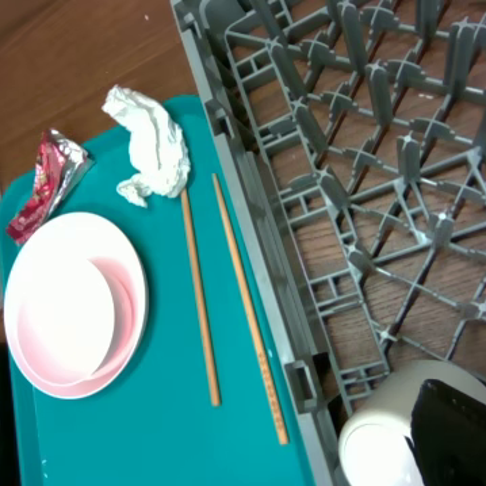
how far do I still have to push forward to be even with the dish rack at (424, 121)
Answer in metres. Roughly 0.251 metres.
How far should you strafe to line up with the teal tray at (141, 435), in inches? About 2.3 inches to the left, I think.
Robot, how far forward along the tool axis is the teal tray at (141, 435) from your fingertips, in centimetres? I'd say 22.4 centimetres.
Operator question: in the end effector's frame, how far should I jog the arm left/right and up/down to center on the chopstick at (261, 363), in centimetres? Shift 4.8 centimetres to the right and 17.2 centimetres down.
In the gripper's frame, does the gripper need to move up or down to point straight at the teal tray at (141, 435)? Go down.
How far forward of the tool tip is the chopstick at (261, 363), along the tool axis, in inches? 8.6 inches.
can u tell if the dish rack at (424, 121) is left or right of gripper The dish rack at (424, 121)? right.
